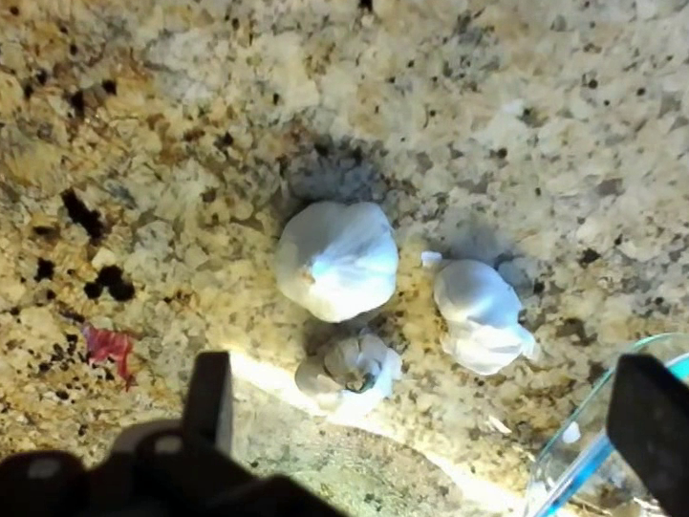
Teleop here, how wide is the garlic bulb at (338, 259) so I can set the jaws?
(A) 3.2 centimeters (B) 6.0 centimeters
B
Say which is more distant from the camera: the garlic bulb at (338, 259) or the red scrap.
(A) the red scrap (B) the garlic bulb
A
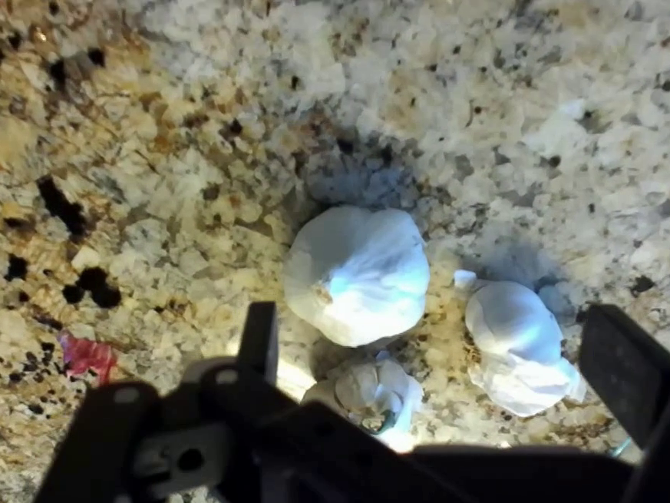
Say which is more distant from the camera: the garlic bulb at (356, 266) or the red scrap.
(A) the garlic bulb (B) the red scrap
B
